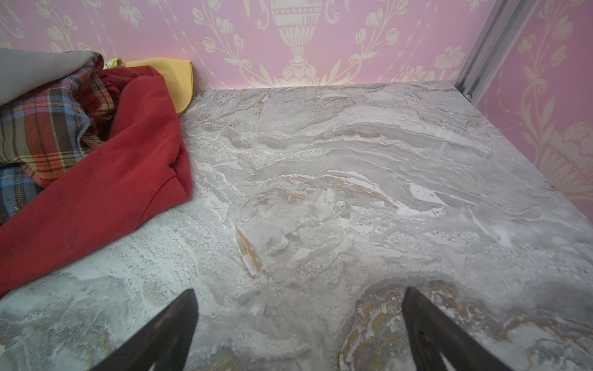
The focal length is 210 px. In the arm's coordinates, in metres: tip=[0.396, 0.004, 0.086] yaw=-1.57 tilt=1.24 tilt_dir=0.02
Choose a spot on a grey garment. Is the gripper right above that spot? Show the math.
Grey garment: pixel (52, 68)
Spot straight below the gripper: (300, 335)
Gap right in the picture ~ -0.271 m
Gap up in the picture ~ 0.218 m
Picture right, in the arm's axes = (cos(yaw), sin(yaw)) = (cos(-1.57), sin(-1.57)) = (0.001, -1.000)
Picture up, in the arm's axes = (-sin(yaw), cos(yaw)) = (1.000, 0.001)
Move = gap right * picture right + gap up * picture up = -0.271 * (0.001, -1.000) + 0.218 * (1.000, 0.001) = (0.218, 0.271) m
New position = tip + move = (0.396, 0.004) + (0.218, 0.271) = (0.614, 0.275) m
Distance to move = sqrt(0.218**2 + 0.271**2) = 0.348 m
Lined up (within 0.02 m)? 0.348 >= 0.02, so no
